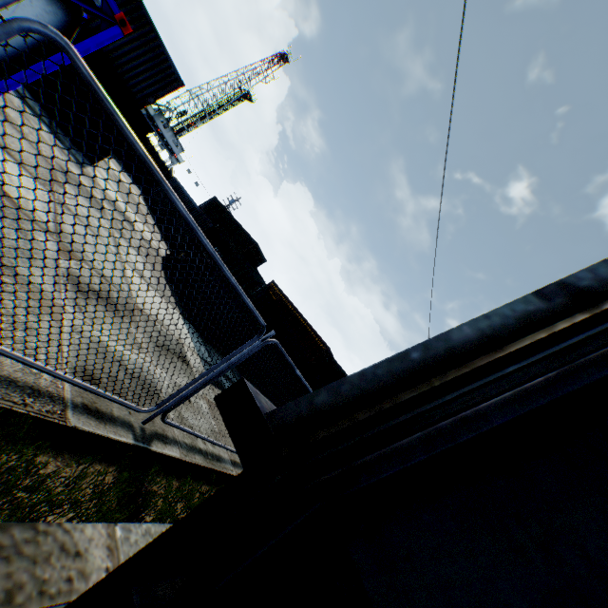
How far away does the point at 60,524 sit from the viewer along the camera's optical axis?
1.82m

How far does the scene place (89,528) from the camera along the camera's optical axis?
1.97 meters

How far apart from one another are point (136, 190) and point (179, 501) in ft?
78.4

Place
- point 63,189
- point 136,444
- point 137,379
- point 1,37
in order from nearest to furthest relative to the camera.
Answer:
point 1,37
point 136,444
point 137,379
point 63,189

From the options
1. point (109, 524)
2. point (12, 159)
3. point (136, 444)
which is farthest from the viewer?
point (12, 159)

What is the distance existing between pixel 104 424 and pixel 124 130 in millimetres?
3136

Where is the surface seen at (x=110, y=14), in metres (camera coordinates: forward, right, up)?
(4.30, -2.74, 4.10)

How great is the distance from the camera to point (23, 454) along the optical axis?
2588mm

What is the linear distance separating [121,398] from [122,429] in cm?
54

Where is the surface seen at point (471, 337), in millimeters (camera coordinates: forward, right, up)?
(791, 436, -88)

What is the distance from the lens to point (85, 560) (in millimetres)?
1822

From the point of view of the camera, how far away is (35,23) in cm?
170

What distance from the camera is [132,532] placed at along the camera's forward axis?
2.26m

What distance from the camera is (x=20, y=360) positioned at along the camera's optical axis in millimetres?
2787

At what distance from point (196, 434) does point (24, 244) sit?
151 inches

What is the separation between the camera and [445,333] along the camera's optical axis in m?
0.82

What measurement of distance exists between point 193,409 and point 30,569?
15.6 feet

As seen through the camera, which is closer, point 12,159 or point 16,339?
point 16,339

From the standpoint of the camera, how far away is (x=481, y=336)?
2.58ft

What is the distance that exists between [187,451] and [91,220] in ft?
21.8

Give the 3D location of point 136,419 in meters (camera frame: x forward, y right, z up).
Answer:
(4.16, -2.30, -1.58)

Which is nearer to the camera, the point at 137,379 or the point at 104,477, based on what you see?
the point at 104,477

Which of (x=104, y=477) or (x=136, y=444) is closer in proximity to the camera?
(x=104, y=477)
